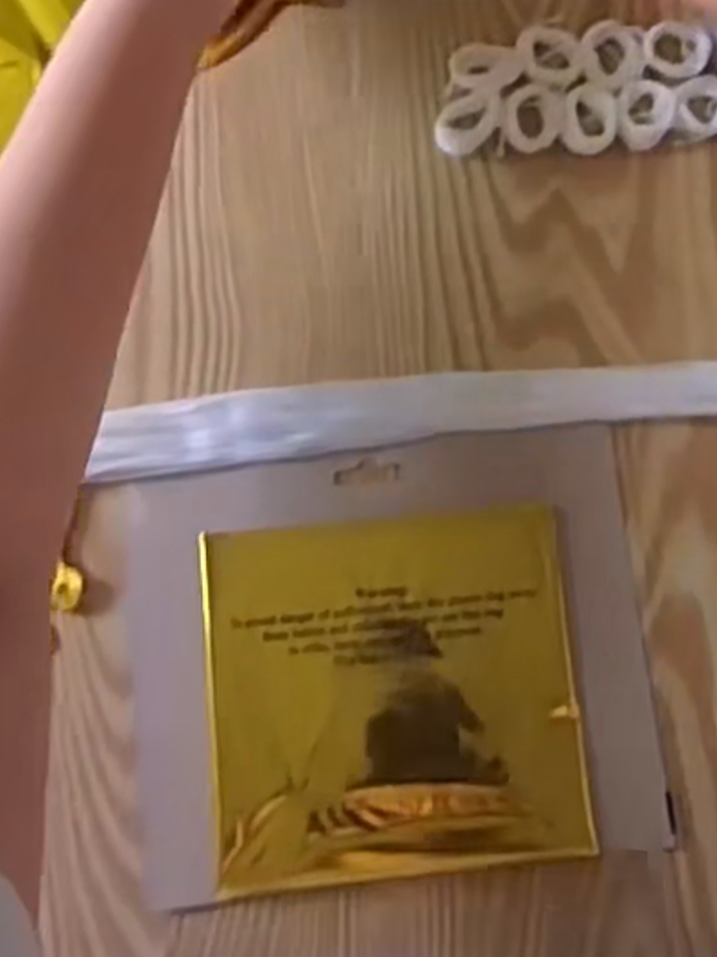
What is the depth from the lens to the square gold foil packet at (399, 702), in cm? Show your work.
Opposite edges: (208, 717), (574, 672)
Real span across the line of sight: about 13.8 cm
Span in the image = sqrt((574 - 208)^2 + (717 - 672)^2) = 369 px
Focal length: about 1140 px
Distance = focal length * real span / span in the image = 1140 * 13.8 / 369 = 42.6 cm
